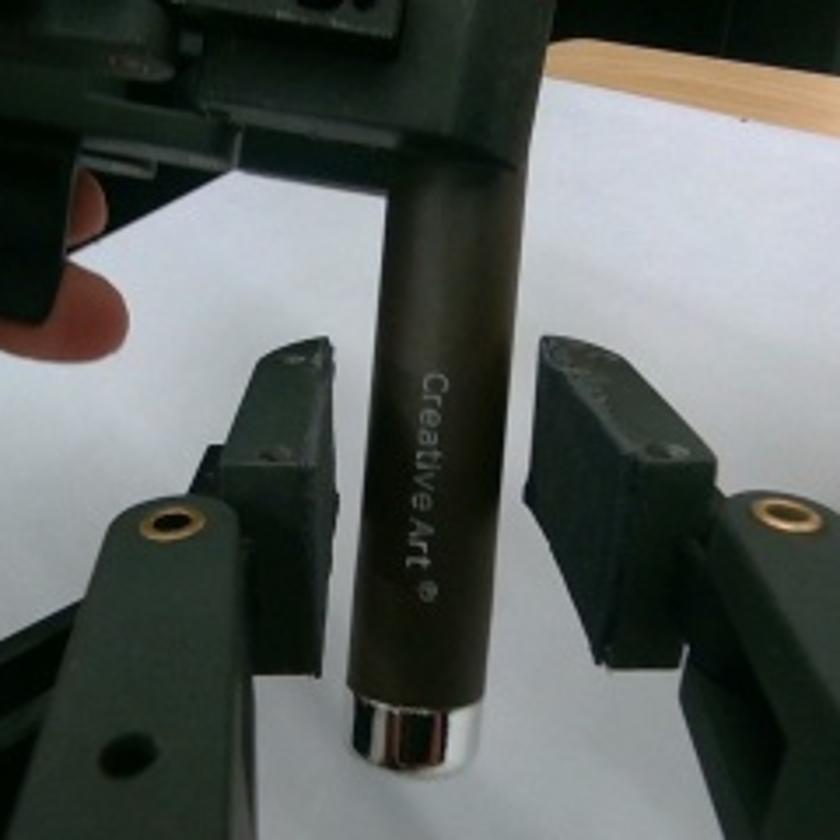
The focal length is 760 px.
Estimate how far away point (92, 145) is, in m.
0.12
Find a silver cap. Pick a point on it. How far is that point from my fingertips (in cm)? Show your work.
Where the fingertips would meet: pixel (440, 464), depth ≈ 11.2 cm
Silver cap: pixel (411, 729), depth ≈ 9.6 cm
Ahead = object depth - fingertip depth = 9.6 - 11.2 = -1.6 cm
Right of the fingertips ≈ -0.5 cm
Down from the fingertips ≈ 3.3 cm
Total distance = sqrt(ahead^2 + right^2 + down^2) = sqrt((-1.6)^2 + (-0.5)^2 + 3.3^2) = 3.7 cm
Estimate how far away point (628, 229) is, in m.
0.31
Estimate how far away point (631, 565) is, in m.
0.08
